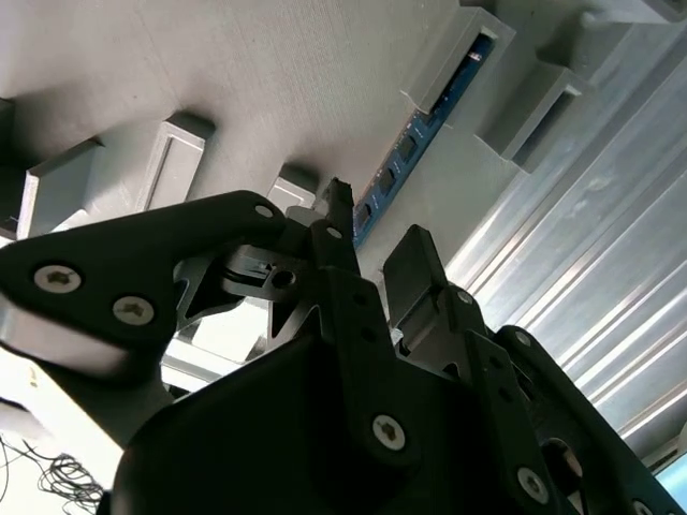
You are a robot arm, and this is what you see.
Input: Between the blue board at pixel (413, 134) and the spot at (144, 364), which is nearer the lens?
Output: The spot at (144, 364)
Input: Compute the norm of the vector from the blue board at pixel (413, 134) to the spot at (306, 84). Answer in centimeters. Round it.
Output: 5 cm
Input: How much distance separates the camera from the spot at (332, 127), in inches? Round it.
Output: 7 in
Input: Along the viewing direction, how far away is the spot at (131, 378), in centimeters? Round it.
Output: 7 cm
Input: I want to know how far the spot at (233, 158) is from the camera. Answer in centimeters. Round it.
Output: 18 cm
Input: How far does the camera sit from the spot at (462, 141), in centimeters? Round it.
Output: 17 cm
